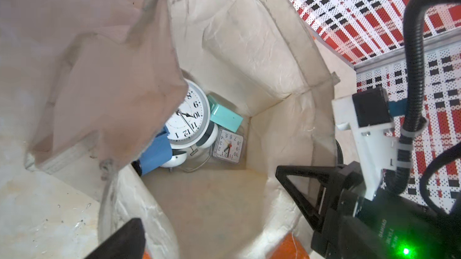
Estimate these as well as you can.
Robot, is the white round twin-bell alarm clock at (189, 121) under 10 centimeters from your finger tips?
No

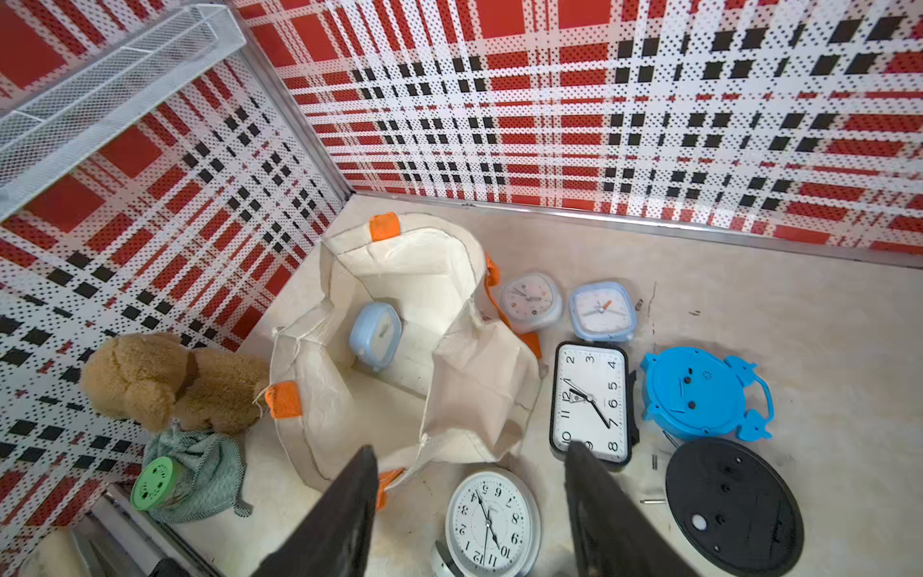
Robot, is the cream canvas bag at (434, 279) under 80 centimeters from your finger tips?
Yes

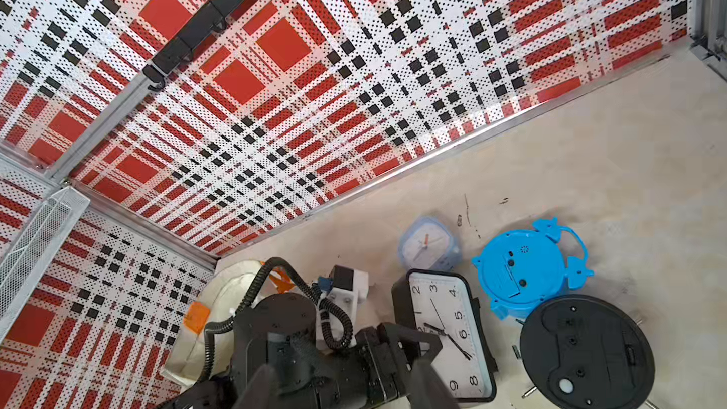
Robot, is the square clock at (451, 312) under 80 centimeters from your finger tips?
Yes

